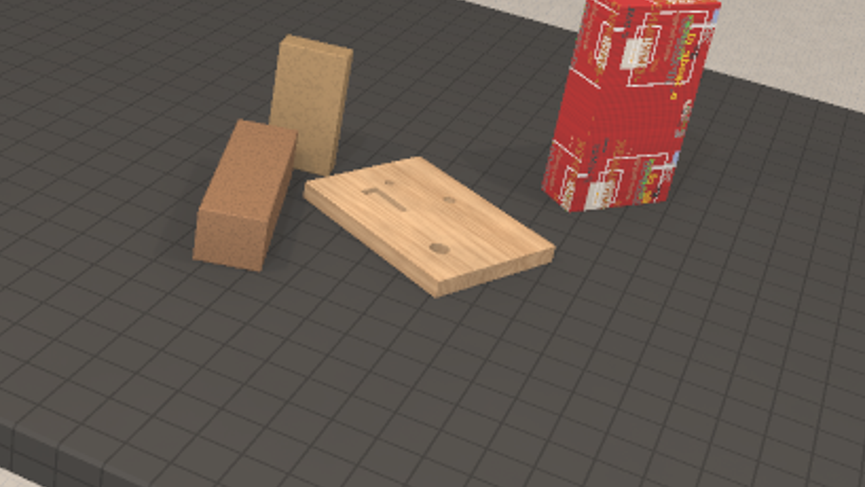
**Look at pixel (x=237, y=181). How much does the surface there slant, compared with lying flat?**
about 0 deg

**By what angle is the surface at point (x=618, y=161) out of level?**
about 90 deg

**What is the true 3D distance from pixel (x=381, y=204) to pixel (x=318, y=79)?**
about 9.4 cm

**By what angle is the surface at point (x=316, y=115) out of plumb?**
about 0 deg

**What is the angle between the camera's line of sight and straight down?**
about 61 deg

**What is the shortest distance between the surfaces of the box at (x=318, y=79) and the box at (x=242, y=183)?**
about 1.2 cm

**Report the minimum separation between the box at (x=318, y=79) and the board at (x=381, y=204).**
about 1.6 cm

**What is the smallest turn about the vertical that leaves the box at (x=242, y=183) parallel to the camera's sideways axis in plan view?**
about 87 deg

